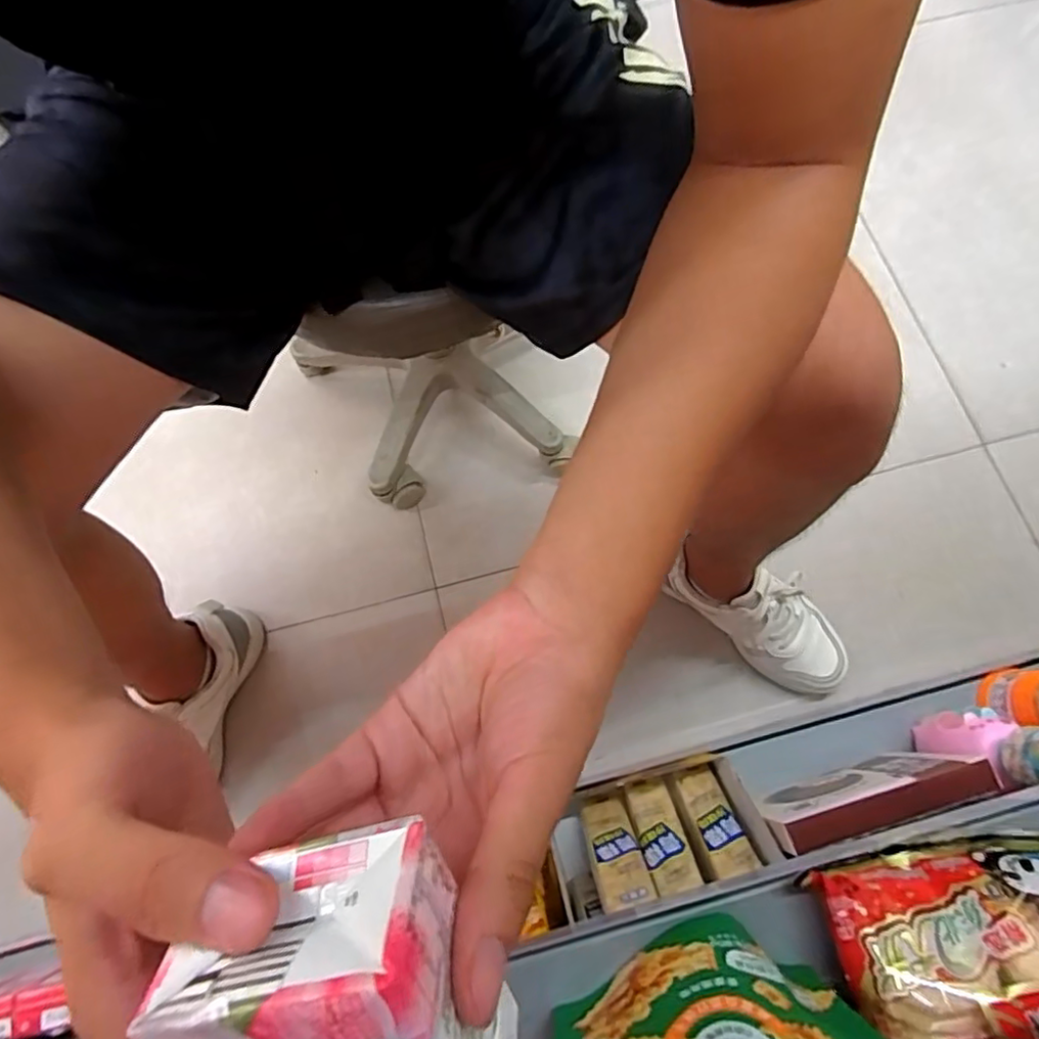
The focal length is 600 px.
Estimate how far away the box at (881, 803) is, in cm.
53.9
